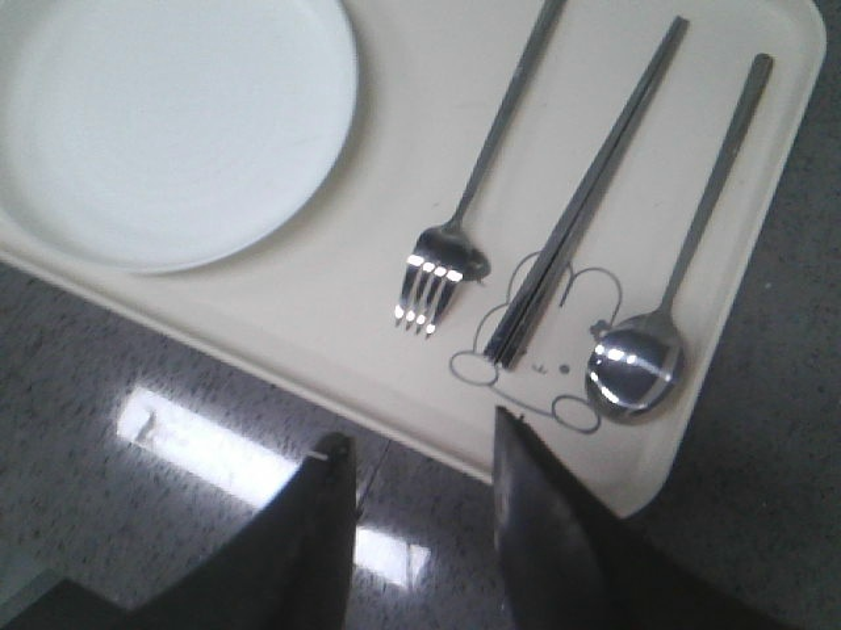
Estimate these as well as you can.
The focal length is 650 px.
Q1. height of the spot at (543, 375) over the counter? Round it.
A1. 0 cm.

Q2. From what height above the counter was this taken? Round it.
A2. 28 cm.

